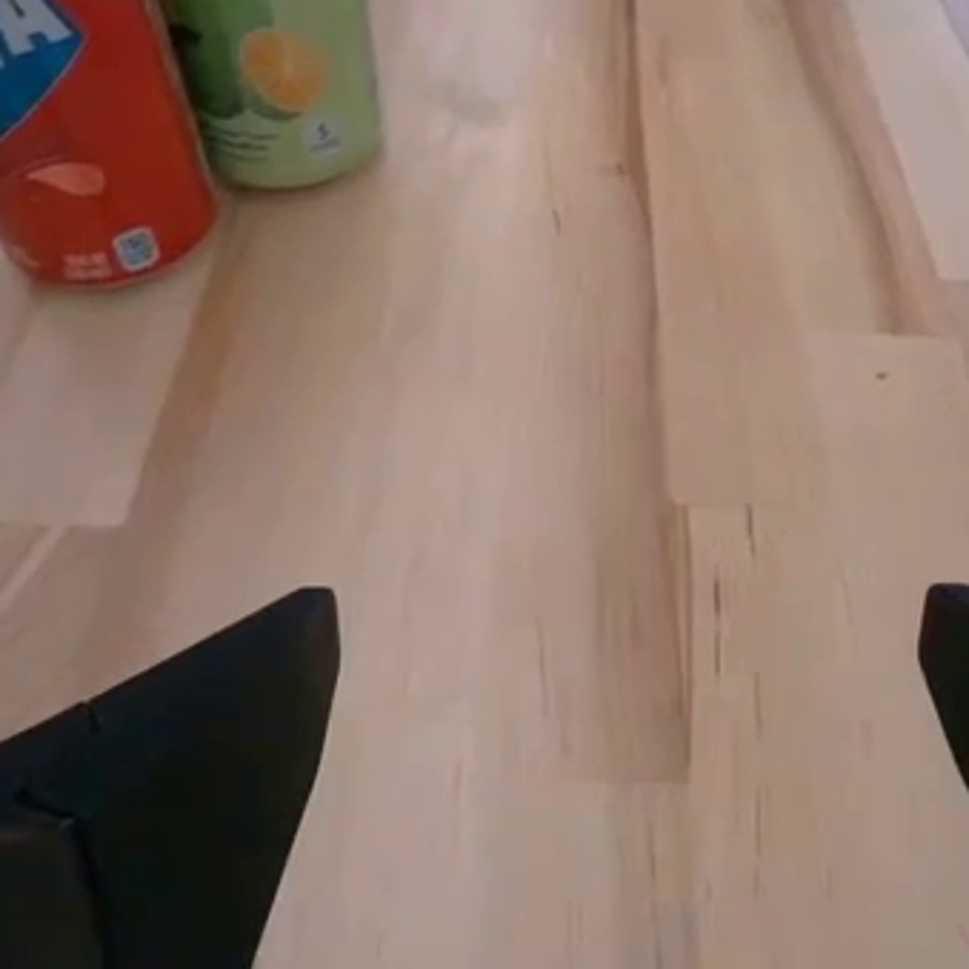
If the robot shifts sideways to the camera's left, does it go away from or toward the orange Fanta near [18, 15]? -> Toward
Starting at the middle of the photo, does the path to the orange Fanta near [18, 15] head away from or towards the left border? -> Towards
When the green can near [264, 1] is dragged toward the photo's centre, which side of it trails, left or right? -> Left
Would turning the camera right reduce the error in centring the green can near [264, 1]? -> No
